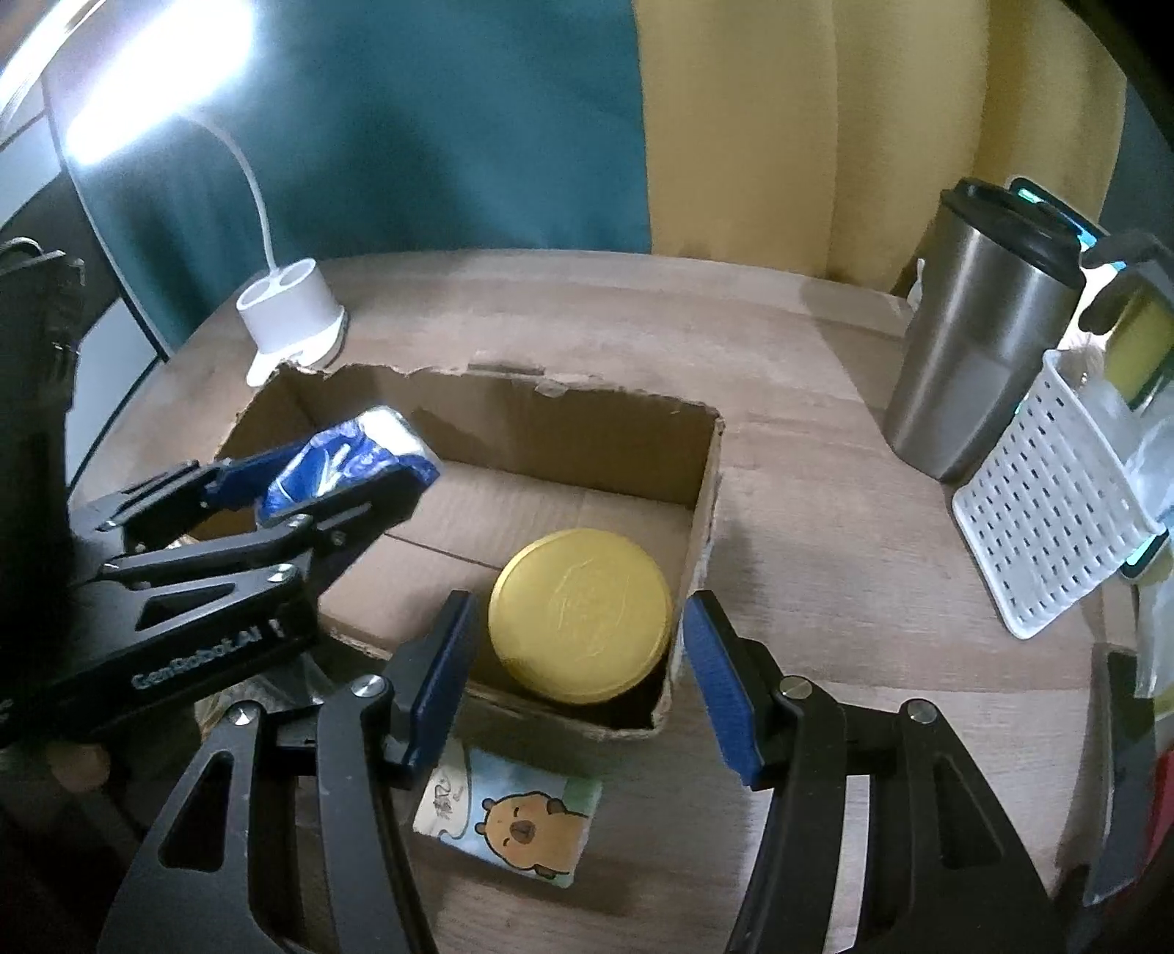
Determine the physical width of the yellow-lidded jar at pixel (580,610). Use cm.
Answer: Around 5.6 centimetres across.
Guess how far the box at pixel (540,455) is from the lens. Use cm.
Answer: Its depth is about 22.1 centimetres.
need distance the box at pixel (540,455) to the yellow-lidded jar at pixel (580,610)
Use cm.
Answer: That's roughly 10.4 centimetres.
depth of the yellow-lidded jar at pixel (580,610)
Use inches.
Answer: Looks like 5.2 inches.
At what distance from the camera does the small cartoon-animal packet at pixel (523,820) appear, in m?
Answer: Approximately 0.127 metres.
